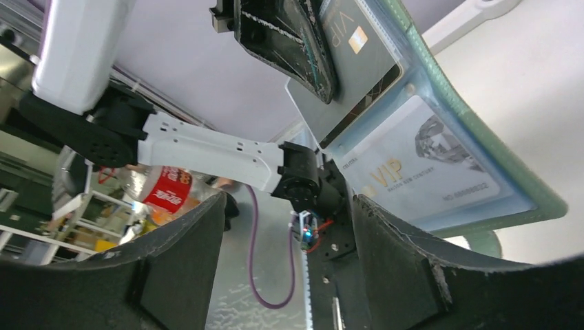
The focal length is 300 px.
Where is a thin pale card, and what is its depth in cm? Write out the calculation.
Location: (410, 164)
Opposite edges: (375, 130), (447, 210)
Size in the image = √((447 - 375)² + (210 - 130)²) = 108 px
Actual size ≈ 5.3 cm
Depth = focal length × actual size / size in the image = 300 × 5.3 / 108 = 14.7 cm
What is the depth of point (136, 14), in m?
0.575
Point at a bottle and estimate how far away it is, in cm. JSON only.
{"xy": [163, 187], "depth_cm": 63.5}
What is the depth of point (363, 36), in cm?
13.9
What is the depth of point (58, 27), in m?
0.273
